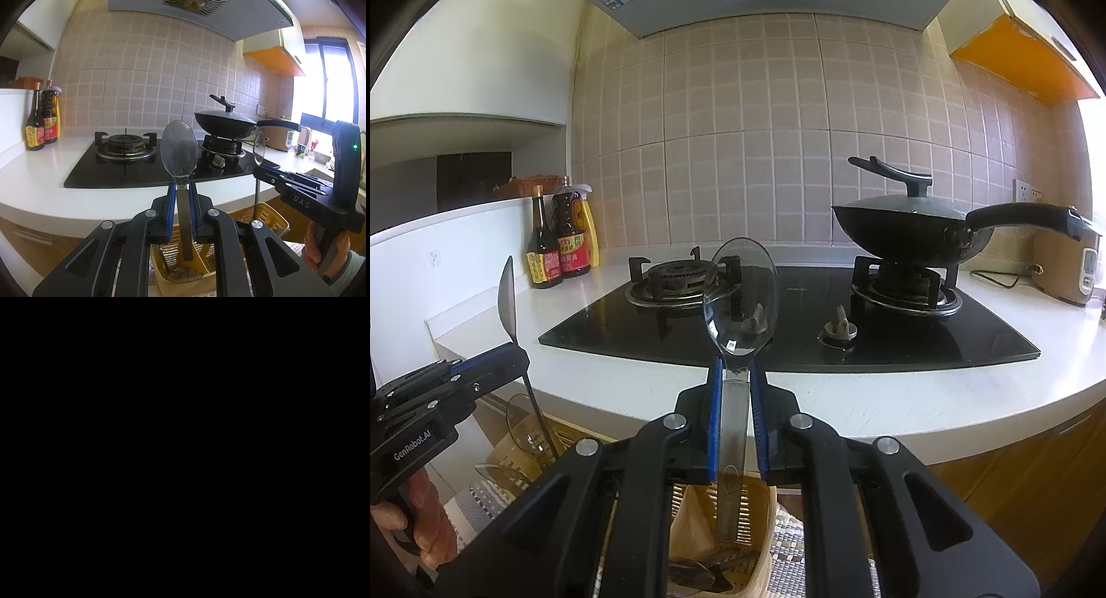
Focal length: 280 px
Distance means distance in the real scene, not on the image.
measured distance the point at (928, 263) to the point at (931, 228): 3 inches
the point at (851, 433)–the point at (794, 103) distance: 29 inches
the point at (928, 263) depth estimate: 14 inches
the point at (851, 433) z-depth: 7 inches
larger camera distance the point at (582, 493) or the point at (931, 228): the point at (931, 228)
farther object (the point at (794, 103) | the point at (930, 401)): the point at (794, 103)
camera-to-point at (776, 419) distance: 3 inches
the point at (930, 401) → the point at (582, 493) length: 11 inches
